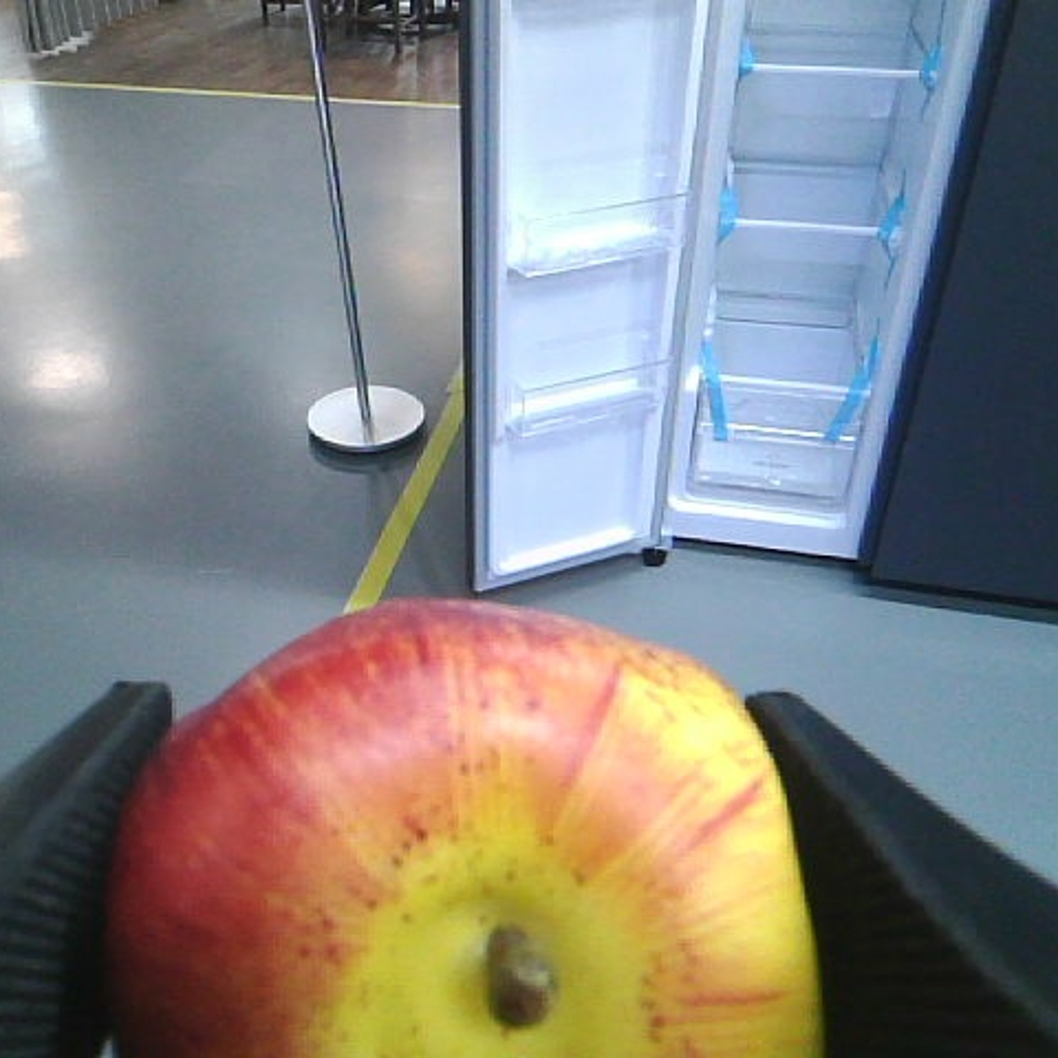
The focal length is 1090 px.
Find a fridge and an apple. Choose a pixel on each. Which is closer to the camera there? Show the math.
Fridge: at (708, 186), depth ≈ 167.6 cm
Apple: at (468, 827), depth ≈ 9.3 cm
Depths: 9.3 < 167.6
Closer to the camera: apple
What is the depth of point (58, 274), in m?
3.330
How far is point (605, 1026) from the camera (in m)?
0.090
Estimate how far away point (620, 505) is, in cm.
195.9
